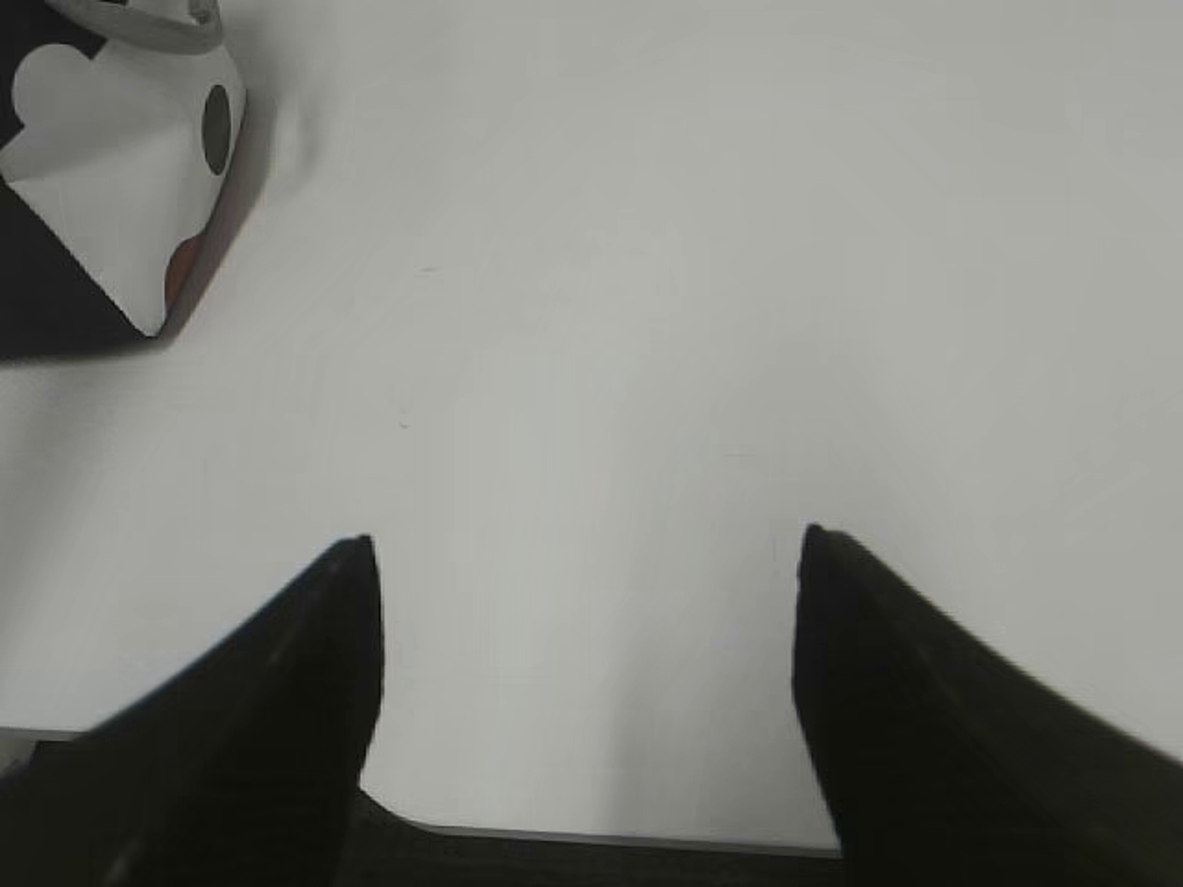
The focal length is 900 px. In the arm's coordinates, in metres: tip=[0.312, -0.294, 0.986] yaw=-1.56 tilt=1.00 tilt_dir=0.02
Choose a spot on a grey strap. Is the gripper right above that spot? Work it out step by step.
Grey strap: at (141, 28)
Going straight down, the gripper lands at: (583, 842)
Gap right in the picture ≈ -0.194 m
Gap up in the picture ≈ 0.319 m
Picture right, in the arm's axes = (cos(yaw), sin(yaw)) = (cos(-1.56), sin(-1.56)) = (0.011, -1.000)
Picture up, in the arm's axes = (-sin(yaw), cos(yaw)) = (1.000, 0.011)
Move = gap right × picture right + gap up × picture up = -0.194 × (0.011, -1.000) + 0.319 × (1.000, 0.011) = (0.317, 0.198) m
Goal = tip + move = (0.312, -0.294) + (0.317, 0.198) = (0.629, -0.096) m
Distance to move = √(0.317² + 0.198²) = 0.374 m
Lined up (within 0.02 m)? 0.374 ≥ 0.02, so no
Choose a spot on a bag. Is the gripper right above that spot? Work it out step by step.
Bag: at (121, 97)
Going straight down, the gripper lands at: (583, 842)
Gap right in the picture ≈ -0.210 m
Gap up in the picture ≈ 0.306 m
Picture right, in the arm's axes = (cos(yaw), sin(yaw)) = (cos(-1.56), sin(-1.56)) = (0.011, -1.000)
Picture up, in the arm's axes = (-sin(yaw), cos(yaw)) = (1.000, 0.011)
Move = gap right × picture right + gap up × picture up = -0.210 × (0.011, -1.000) + 0.306 × (1.000, 0.011) = (0.304, 0.213) m
Goal = tip + move = (0.312, -0.294) + (0.304, 0.213) = (0.616, -0.081) m
Distance to move = √(0.304² + 0.213²) = 0.371 m
Lined up (within 0.02 m)? 0.371 ≥ 0.02, so no
